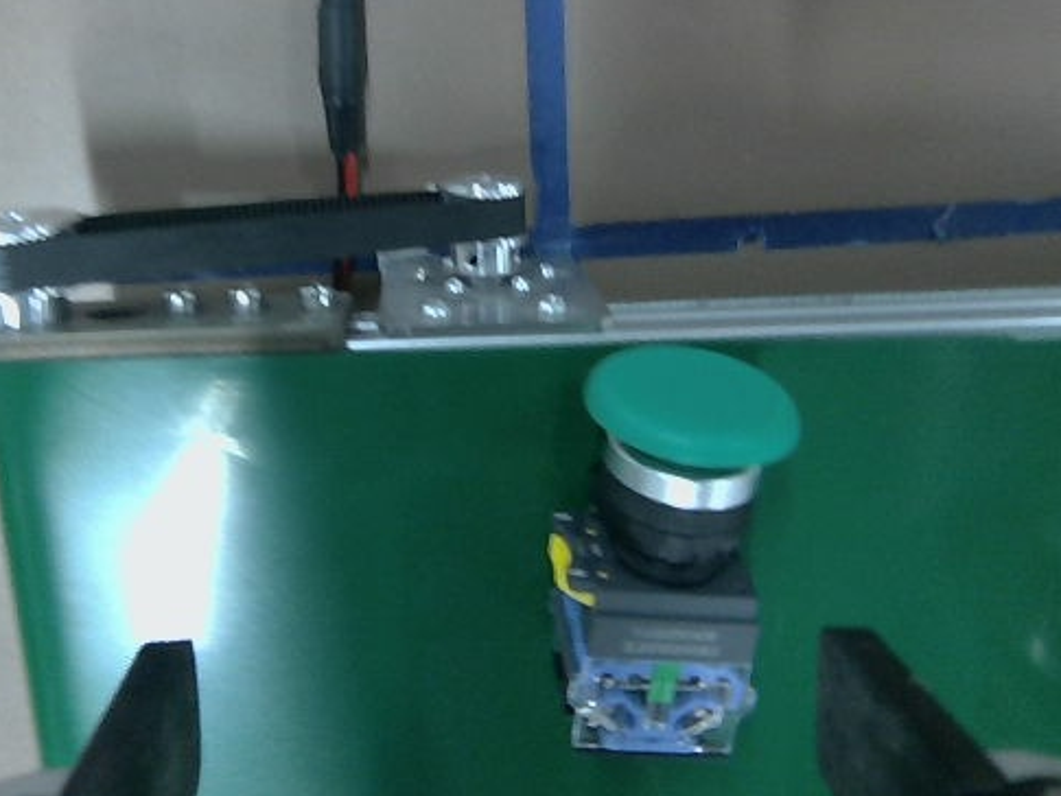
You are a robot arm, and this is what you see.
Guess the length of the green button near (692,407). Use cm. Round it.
Probably 4cm.
